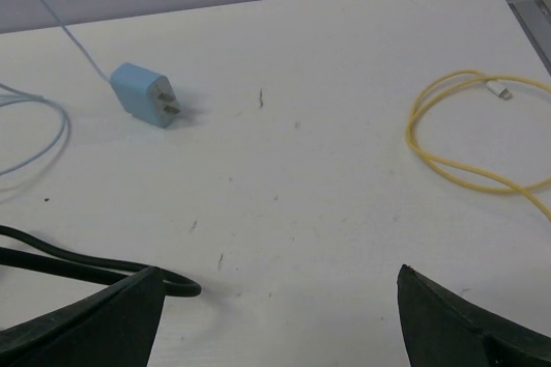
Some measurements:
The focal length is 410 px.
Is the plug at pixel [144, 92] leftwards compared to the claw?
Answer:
Yes.
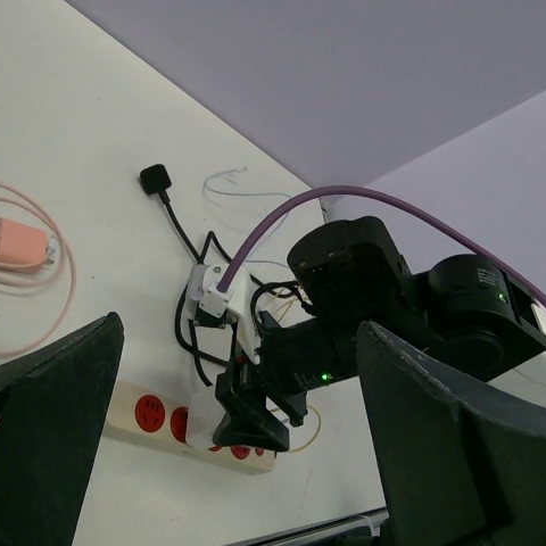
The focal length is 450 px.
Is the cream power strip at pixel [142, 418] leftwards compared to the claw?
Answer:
Yes.
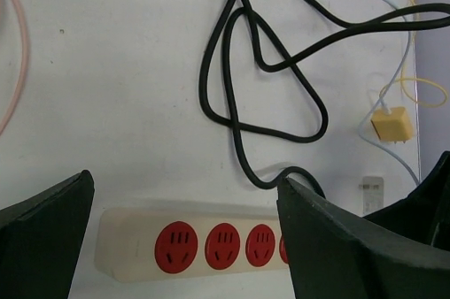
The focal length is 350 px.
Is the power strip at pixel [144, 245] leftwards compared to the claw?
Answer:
Yes.
